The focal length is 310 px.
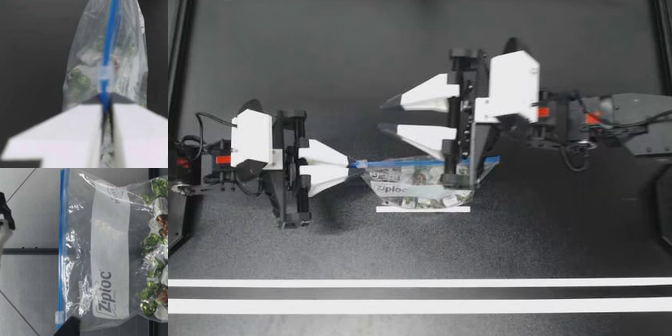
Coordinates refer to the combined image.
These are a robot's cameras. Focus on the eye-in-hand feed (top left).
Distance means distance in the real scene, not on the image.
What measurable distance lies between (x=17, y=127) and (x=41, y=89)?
0.048m

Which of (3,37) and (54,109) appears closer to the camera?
(54,109)

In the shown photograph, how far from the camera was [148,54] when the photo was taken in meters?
0.346

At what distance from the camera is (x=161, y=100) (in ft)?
0.999

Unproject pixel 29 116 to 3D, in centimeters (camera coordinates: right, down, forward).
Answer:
(-5.3, 3.1, 29.9)

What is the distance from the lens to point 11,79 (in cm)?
33.0

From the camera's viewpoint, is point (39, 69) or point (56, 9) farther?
point (56, 9)

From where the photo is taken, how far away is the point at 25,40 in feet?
1.206

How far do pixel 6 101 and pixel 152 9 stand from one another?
22.1 cm

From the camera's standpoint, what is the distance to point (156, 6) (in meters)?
0.401

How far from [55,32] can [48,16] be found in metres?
0.033

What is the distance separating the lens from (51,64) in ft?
1.120

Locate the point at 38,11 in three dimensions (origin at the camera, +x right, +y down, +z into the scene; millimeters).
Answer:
(-59, -95, 402)

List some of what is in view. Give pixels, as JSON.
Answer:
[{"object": "white slider", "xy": [105, 74]}]

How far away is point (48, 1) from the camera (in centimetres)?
41.5

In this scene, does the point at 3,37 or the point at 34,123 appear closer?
the point at 34,123

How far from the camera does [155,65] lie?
33.5 cm

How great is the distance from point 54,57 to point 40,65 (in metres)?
0.018
